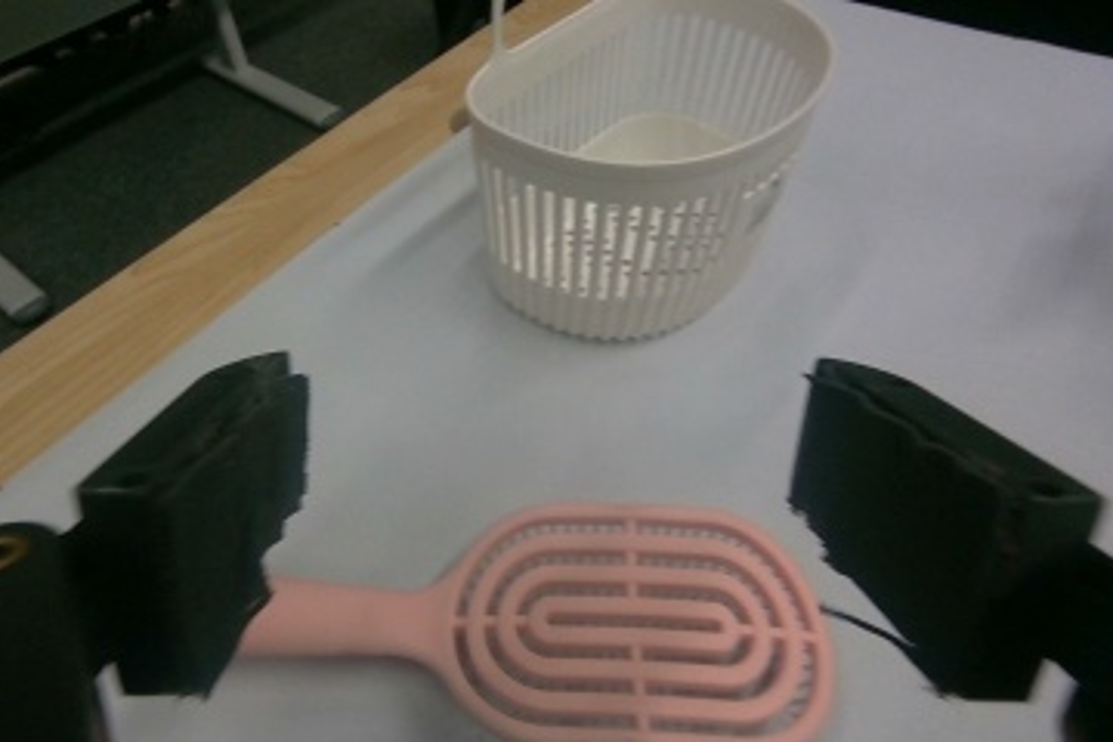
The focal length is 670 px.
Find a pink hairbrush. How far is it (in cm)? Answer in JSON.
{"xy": [619, 622], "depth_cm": 20.2}
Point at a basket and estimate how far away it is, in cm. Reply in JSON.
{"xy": [641, 112], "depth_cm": 35.9}
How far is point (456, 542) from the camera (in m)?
0.25
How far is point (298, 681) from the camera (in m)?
0.23
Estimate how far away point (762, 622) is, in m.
0.20
